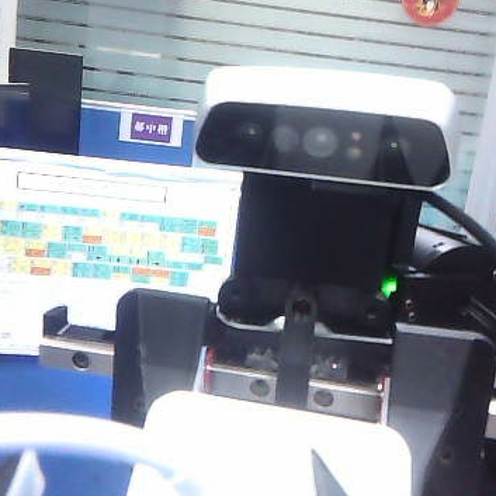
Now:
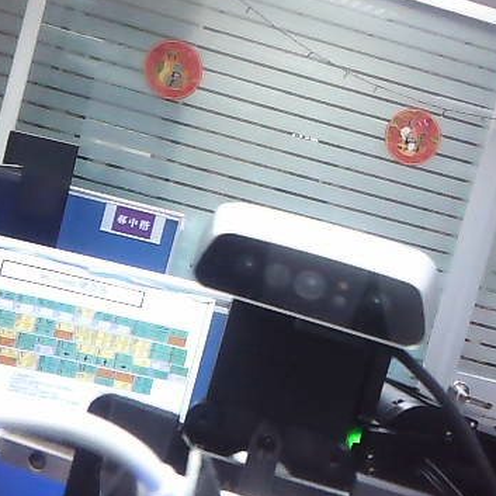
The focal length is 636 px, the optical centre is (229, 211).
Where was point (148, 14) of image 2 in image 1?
out of view
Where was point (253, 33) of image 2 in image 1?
out of view
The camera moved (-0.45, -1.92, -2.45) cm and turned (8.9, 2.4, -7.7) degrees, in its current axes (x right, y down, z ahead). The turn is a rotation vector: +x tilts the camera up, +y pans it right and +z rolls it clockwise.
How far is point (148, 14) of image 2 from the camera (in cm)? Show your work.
In image 1: out of view, so can't triangulate
Depth by eye ≈ 157.6 cm
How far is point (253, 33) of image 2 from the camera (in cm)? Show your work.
In image 1: out of view, so can't triangulate
Depth by eye ≈ 159.0 cm
